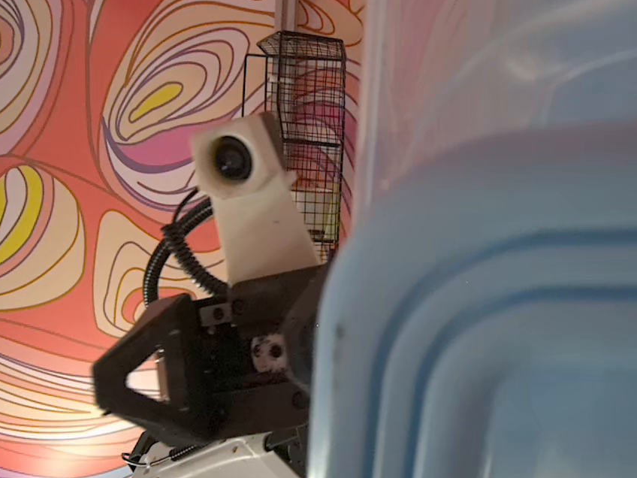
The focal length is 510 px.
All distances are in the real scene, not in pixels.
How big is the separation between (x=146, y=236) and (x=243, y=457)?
21.55 inches

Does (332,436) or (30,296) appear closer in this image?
(332,436)

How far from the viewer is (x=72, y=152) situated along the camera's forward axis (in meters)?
0.866

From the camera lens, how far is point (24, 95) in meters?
0.869

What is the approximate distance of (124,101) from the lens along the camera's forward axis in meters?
0.844

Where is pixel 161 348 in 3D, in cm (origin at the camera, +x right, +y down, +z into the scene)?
(-7.0, 4.7, 23.1)

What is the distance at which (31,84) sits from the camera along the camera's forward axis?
2.841ft

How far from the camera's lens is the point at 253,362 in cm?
25.3

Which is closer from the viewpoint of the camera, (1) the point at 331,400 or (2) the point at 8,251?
(1) the point at 331,400

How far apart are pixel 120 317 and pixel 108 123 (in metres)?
0.298

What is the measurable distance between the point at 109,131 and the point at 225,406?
2.334 feet

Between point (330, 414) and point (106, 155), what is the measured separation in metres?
0.879

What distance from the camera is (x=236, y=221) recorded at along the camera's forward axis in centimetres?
26.2

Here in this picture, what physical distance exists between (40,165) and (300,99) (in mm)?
443

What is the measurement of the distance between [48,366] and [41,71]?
18.13 inches

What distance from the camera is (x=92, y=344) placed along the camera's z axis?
89.2cm

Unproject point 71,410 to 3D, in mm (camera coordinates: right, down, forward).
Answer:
(-432, 288, 912)

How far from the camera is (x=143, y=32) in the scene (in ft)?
2.720

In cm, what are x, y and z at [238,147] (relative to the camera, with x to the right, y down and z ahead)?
(-3.6, -3.9, 24.2)

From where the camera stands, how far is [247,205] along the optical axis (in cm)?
25.8
